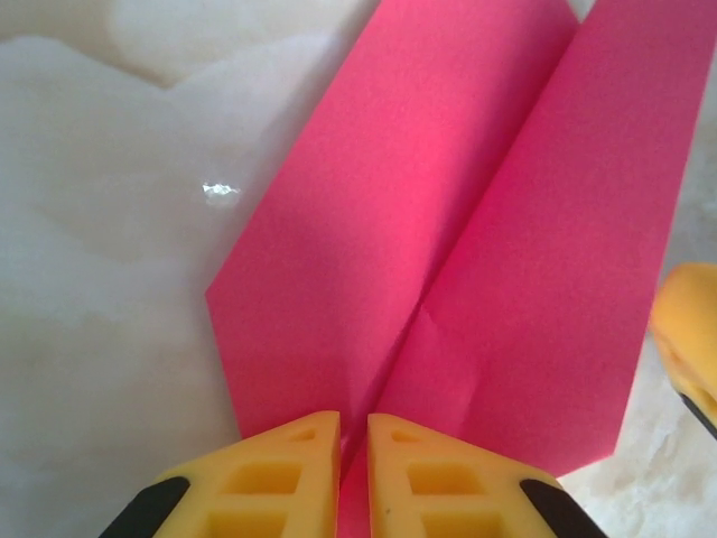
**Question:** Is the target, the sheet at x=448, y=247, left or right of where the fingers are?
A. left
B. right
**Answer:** B.

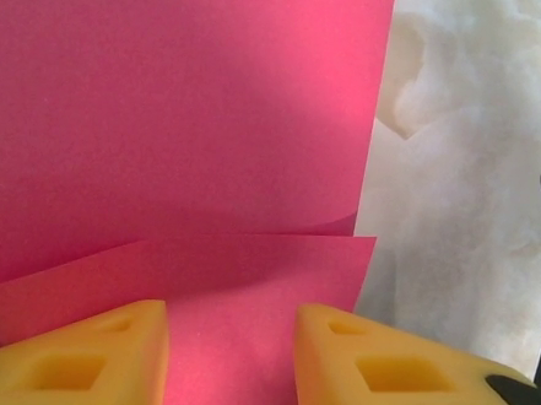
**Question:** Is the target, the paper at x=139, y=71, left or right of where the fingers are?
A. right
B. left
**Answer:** B.

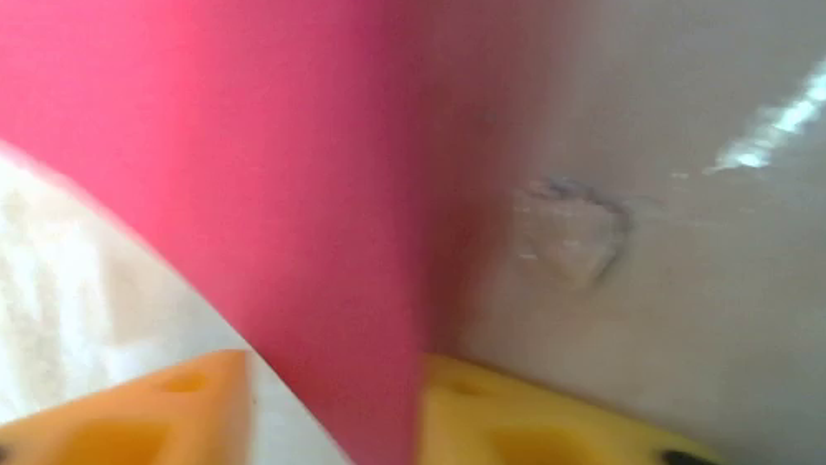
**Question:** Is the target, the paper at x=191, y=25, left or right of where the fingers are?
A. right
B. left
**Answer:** B.

